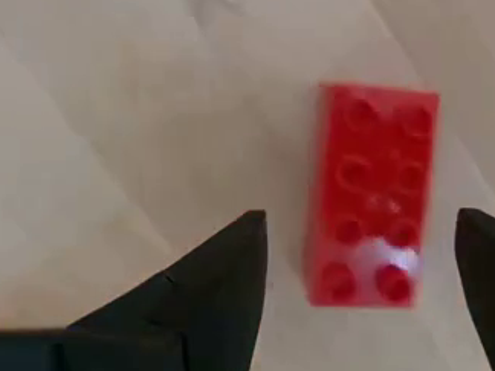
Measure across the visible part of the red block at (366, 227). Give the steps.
Physical span ≈ 5.3 cm
Opposite edges: (358, 305), (381, 87)
Apparent span = √((381 - 358)² + (305 - 87)²) = 219 px
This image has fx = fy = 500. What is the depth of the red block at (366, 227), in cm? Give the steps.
Depth = focal length · physical span / apparent span = 500 · 5.3 / 219 = 12.1 cm
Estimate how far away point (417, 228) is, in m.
0.121
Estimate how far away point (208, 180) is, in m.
0.135
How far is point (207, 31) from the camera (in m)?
0.129
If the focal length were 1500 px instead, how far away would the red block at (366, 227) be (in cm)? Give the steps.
Depth = focal length · physical span / apparent span = 1500 · 5.3 / 219 = 36.3 cm
